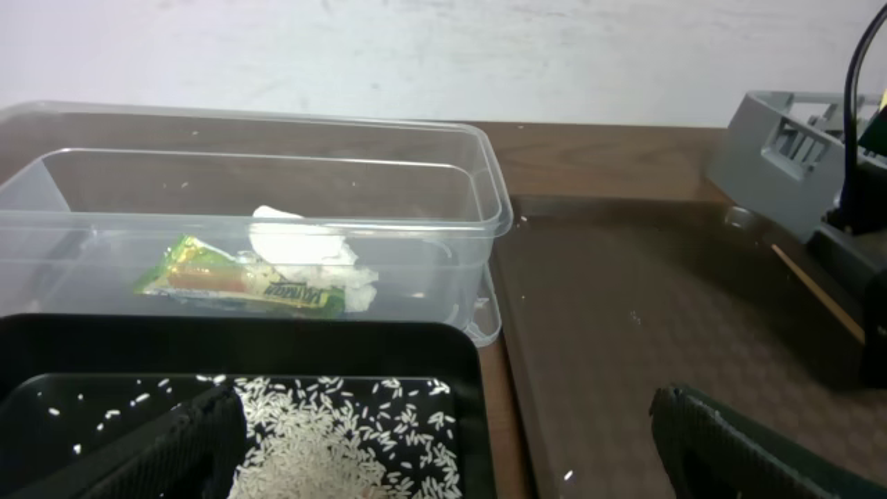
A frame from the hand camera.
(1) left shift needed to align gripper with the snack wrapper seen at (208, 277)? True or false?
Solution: true
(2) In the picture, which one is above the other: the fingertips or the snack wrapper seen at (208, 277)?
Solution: the snack wrapper seen at (208, 277)
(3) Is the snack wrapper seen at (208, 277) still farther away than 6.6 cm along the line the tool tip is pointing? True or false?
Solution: true
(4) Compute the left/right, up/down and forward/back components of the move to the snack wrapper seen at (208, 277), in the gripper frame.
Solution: left: 13.3 cm, then down: 5.2 cm, then forward: 14.7 cm
